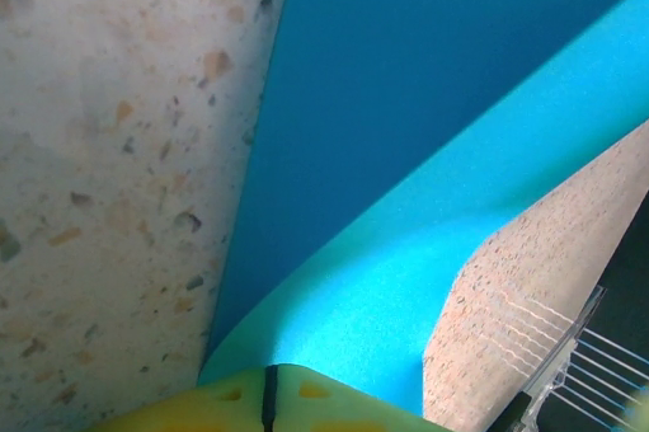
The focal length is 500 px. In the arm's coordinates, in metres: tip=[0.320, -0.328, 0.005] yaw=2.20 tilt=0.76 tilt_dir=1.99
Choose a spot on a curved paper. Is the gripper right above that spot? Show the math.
Curved paper: at (424, 94)
Going straight down, the gripper lands at: (261, 383)
Gap right in the image ≈ 0.014 m
Gap up in the image ≈ 0.059 m
Image right, in the arm's axes = (cos(yaw), sin(yaw)) = (cos(2.20), sin(2.20)) = (-0.589, 0.808)
Image up, in the arm's axes = (-sin(yaw), cos(yaw)) = (-0.808, -0.589)
Move = gap right × image right + gap up × image up = 0.014 × (-0.589, 0.808) + 0.059 × (-0.808, -0.589) = (-0.056, -0.023) m
Target = tip + move = (0.320, -0.328) + (-0.056, -0.023) = (0.264, -0.351) m
Length of the move = √((-0.056)² + (-0.023)²) = 0.061 m
Lined up (within 0.02 m)? 0.061 ≥ 0.02, so no
